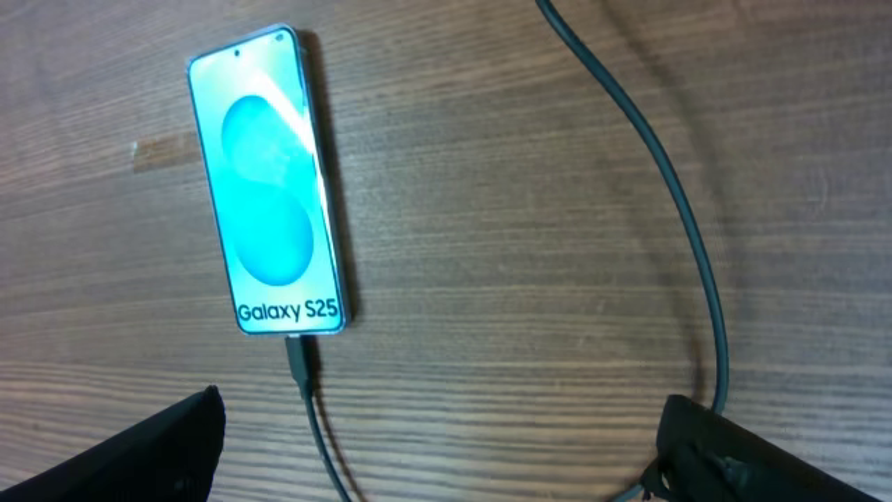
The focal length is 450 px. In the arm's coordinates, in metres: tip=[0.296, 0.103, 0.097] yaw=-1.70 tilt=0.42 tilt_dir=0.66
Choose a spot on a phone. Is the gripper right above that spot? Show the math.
Phone: at (269, 188)
Spot straight below the gripper: (517, 297)
Offset right in the picture ≈ -0.122 m
Offset up in the picture ≈ 0.046 m
Picture right, in the arm's axes = (cos(yaw), sin(yaw)) = (cos(-1.70), sin(-1.70)) = (-0.129, -0.992)
Picture up, in the arm's axes = (-sin(yaw), cos(yaw)) = (0.992, -0.129)
Move = offset right × picture right + offset up × picture up = -0.122 × (-0.129, -0.992) + 0.046 × (0.992, -0.129) = (0.061, 0.115) m
New position = tip + move = (0.296, 0.103) + (0.061, 0.115) = (0.357, 0.218) m
Length of the move = √(0.061² + 0.115²) = 0.130 m
Lined up (within 0.02 m)? 0.130 ≥ 0.02, so no
